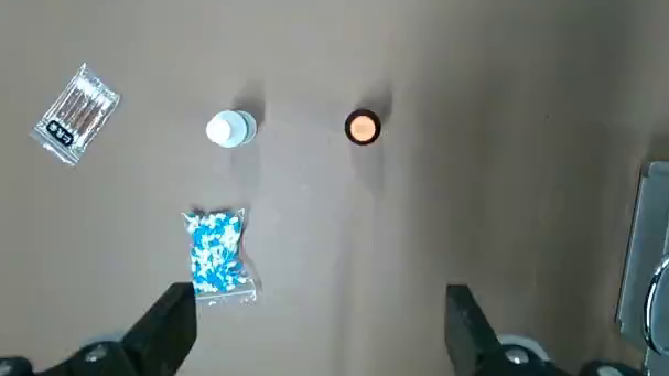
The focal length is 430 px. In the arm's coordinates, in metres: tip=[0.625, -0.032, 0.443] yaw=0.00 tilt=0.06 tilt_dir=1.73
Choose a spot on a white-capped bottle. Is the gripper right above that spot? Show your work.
White-capped bottle: pixel (230, 127)
Spot straight below the gripper: (348, 168)
Gap right in the picture ~ -0.138 m
Gap up in the picture ~ 0.057 m
Picture right, in the arm's axes = (cos(yaw), sin(yaw)) = (cos(0.00), sin(0.00)) = (1.000, 0.000)
Picture up, in the arm's axes = (-sin(yaw), cos(yaw)) = (0.000, 1.000)
Move = gap right * picture right + gap up * picture up = -0.138 * (1.000, 0.000) + 0.057 * (0.000, 1.000) = (-0.138, 0.057) m
Goal = tip + move = (0.625, -0.032) + (-0.138, 0.057) = (0.487, 0.025) m
Distance to move = sqrt((-0.138)**2 + 0.057**2) = 0.149 m
Lined up (within 0.02 m)? 0.149 >= 0.02, so no
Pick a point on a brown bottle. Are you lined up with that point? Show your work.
Brown bottle: pixel (362, 127)
Spot straight below the gripper: (348, 168)
Gap right in the picture ~ 0.018 m
Gap up in the picture ~ 0.057 m
Picture right, in the arm's axes = (cos(yaw), sin(yaw)) = (cos(0.00), sin(0.00)) = (1.000, 0.000)
Picture up, in the arm's axes = (-sin(yaw), cos(yaw)) = (0.000, 1.000)
Move = gap right * picture right + gap up * picture up = 0.018 * (1.000, 0.000) + 0.057 * (0.000, 1.000) = (0.018, 0.057) m
Goal = tip + move = (0.625, -0.032) + (0.018, 0.057) = (0.643, 0.025) m
Distance to move = sqrt(0.018**2 + 0.057**2) = 0.060 m
Lined up (within 0.02 m)? 0.060 >= 0.02, so no
